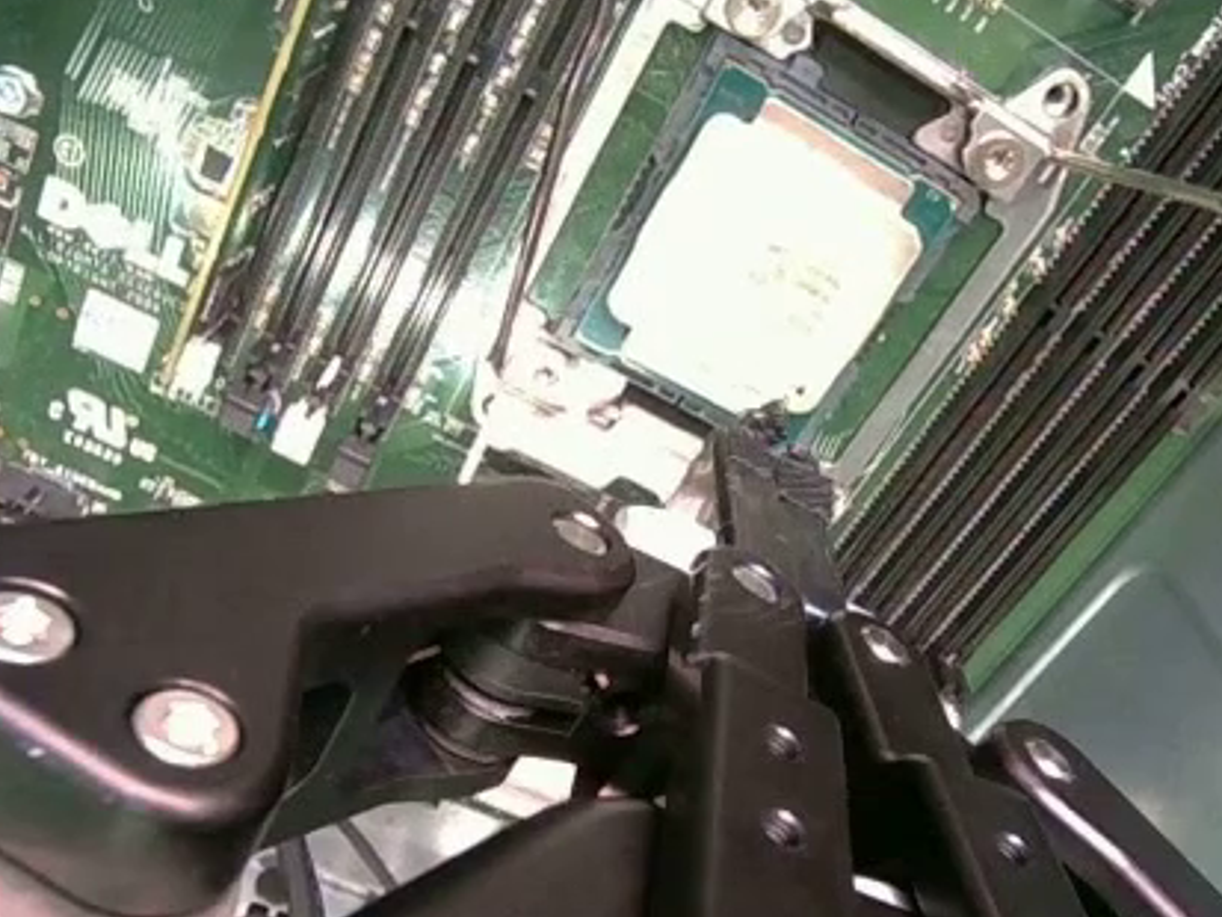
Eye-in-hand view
> right or left: where does the cpu have to go to get to the thin locking lever?
[a] right
[b] left
a
> Is the cpu more than 20 mm wide?
[a] No
[b] Yes
b
